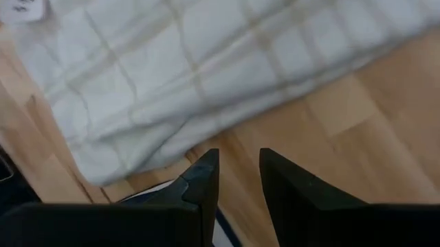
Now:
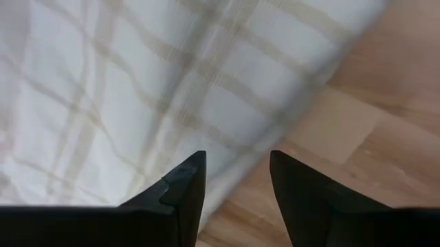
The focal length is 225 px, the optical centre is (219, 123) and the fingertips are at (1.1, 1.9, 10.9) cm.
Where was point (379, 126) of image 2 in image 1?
[368, 120]
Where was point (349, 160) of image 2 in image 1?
[336, 136]
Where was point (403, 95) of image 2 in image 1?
[399, 103]
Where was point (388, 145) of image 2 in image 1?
[367, 137]
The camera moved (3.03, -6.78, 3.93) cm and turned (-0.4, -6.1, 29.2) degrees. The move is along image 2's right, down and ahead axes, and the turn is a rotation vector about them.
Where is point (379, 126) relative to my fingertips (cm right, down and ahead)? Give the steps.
Same point in image 1: (368, 120)
Lens distortion: small
Without the rotation = (368, 120) rotated by (0.4, 6.1, -29.2) degrees = (381, 34)
Disparity in y = 34 - 126 = -92 px
Pixels from centre = 34 - 123 = -89 px
Depth = (focal length · move down - pixels from centre · move ahead) / disparity = (225 · (-6.78) - (-89) · 3.93) / (-92) = (-1525.5 - (-349.77)) / (-92) = -1175.73 / (-92) = 12.8 cm
Right of the camera = (x - centre x) · depth / focal length = (379 - 219) · 12.8 / 225 = 9.1 cm
Down from the camera = (y - centre y) · depth / focal length = (126 - 123) · 12.8 / 225 = 0.2 cm
From the fingertips = (right, down, depth) - fingertips = (9.1, 0.2, 12.8) - (1.1, 1.9, 10.9) = (8.0, -1.7, 1.9) cm
Is that point where the fingertips would close? no
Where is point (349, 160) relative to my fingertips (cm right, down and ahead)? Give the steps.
Same point in image 1: (336, 136)
Lens distortion: small
Without the rotation = (336, 136) rotated by (0.4, 6.1, -29.2) degrees = (358, 67)
Disparity in y = 67 - 160 = -93 px
Pixels from centre = 67 - 123 = -56 px
Depth = (focal length · move down - pixels from centre · move ahead) / disparity = (225 · (-6.78) - (-56) · 3.93) / (-93) = (-1525.5 - (-220.08)) / (-93) = -1305.42 / (-93) = 14.0 cm
Right of the camera ≈ 8.2 cm
Down from the camera ≈ 2.3 cm
From the fingertips = (right, down, depth) - fingertips = (8.2, 2.3, 14.0) - (1.1, 1.9, 10.9) = (7.1, 0.4, 3.1) cm
Is that point where the fingertips would close? no
